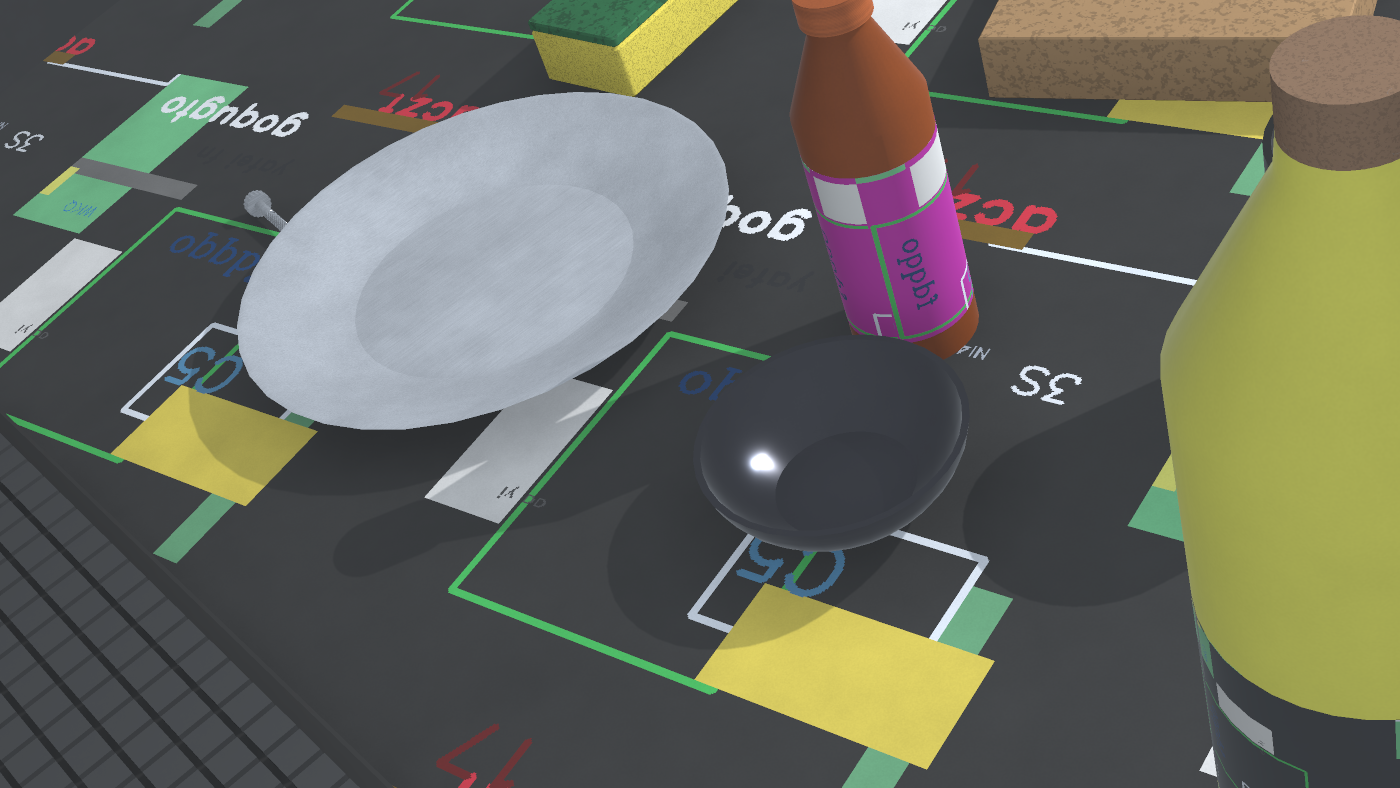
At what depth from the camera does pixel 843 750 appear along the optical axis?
653 mm

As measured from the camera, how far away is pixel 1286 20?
83.7cm

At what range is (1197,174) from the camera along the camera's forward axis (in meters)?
0.832

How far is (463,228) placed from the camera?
0.956 m

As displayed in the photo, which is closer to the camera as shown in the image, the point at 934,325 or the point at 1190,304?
the point at 1190,304

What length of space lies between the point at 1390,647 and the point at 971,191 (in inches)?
19.14

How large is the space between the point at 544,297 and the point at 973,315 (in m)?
0.220

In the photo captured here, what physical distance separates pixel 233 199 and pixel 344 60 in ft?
0.451

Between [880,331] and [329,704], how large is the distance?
10.92 inches

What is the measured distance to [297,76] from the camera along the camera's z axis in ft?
3.732

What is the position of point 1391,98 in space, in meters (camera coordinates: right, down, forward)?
(0.131, -0.056, 0.345)

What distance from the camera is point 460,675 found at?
731 millimetres

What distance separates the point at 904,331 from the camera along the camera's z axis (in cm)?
77.5

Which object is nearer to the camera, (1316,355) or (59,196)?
(1316,355)

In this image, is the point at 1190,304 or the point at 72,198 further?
the point at 72,198

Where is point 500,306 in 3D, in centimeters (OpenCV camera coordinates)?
(-9.8, -4.3, 89.7)

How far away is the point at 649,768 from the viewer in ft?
2.202

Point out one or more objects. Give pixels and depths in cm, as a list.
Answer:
- bottle [879,181]: 72.3 cm
- bolt [262,208]: 101.4 cm
